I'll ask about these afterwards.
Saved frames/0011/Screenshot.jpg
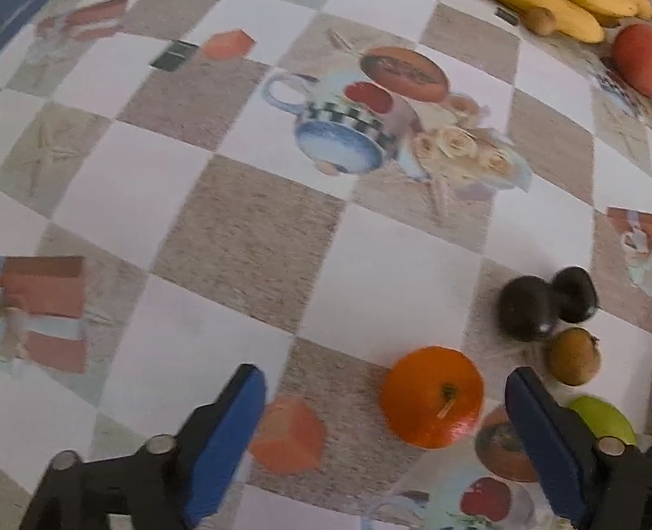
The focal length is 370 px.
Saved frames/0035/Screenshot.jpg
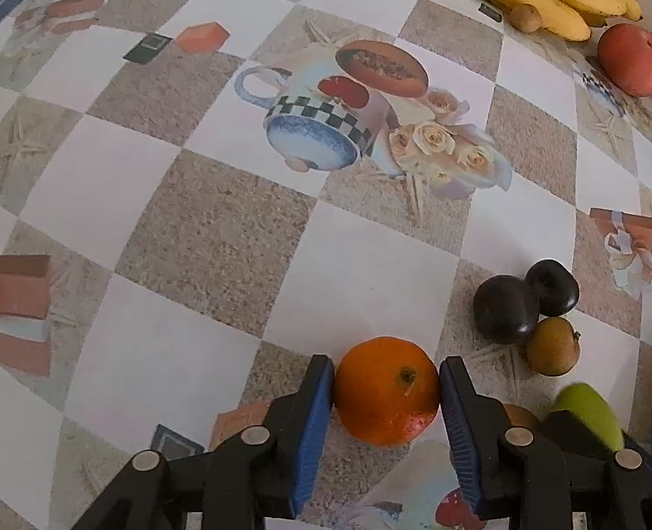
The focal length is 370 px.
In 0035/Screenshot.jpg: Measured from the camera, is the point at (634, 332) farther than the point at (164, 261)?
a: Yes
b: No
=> a: Yes
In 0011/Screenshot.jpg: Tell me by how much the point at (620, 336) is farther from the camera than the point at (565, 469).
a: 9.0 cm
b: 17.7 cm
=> a: 9.0 cm
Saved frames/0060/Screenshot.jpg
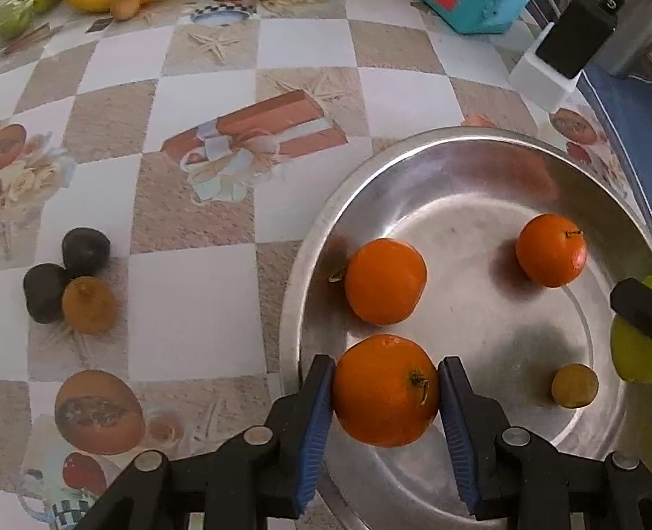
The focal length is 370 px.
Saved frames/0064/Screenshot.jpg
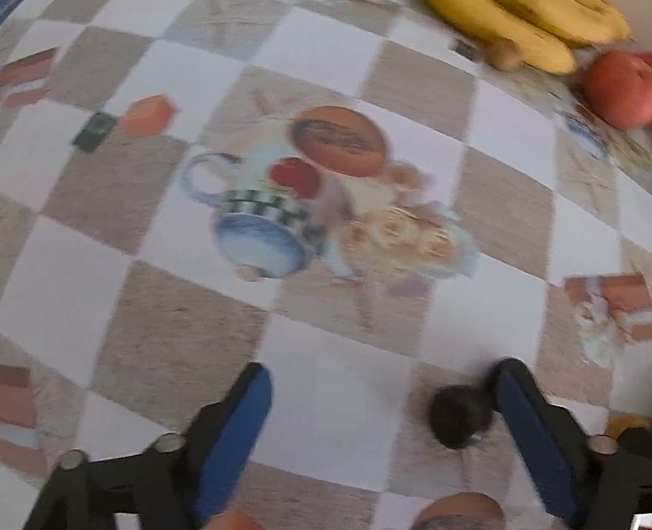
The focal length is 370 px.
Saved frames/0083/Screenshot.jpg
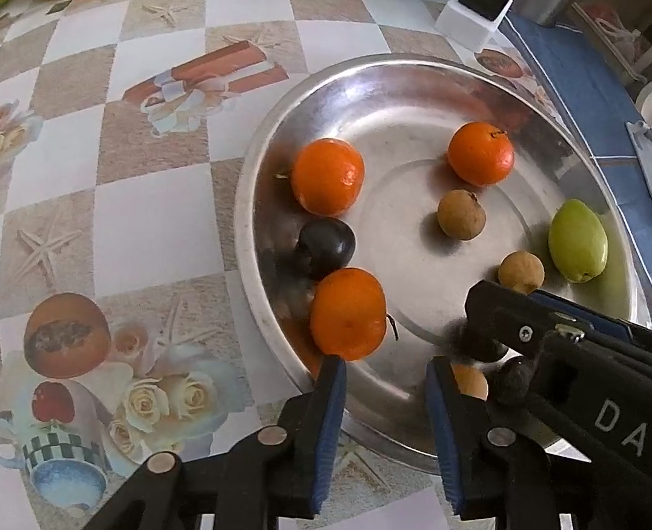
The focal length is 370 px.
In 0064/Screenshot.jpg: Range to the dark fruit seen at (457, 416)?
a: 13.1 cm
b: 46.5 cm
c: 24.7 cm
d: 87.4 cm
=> a: 13.1 cm
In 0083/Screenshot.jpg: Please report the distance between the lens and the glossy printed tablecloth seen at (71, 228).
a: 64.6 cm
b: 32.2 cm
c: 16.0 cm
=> c: 16.0 cm
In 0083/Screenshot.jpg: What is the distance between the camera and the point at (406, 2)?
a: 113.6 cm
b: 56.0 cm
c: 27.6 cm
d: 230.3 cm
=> c: 27.6 cm
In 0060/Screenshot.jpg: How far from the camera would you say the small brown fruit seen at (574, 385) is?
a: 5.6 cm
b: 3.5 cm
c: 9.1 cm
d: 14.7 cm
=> d: 14.7 cm
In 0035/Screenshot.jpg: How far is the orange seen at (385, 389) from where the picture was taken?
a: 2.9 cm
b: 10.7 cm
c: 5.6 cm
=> b: 10.7 cm
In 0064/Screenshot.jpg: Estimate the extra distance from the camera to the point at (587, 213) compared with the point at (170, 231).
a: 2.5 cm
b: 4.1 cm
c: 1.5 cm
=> b: 4.1 cm
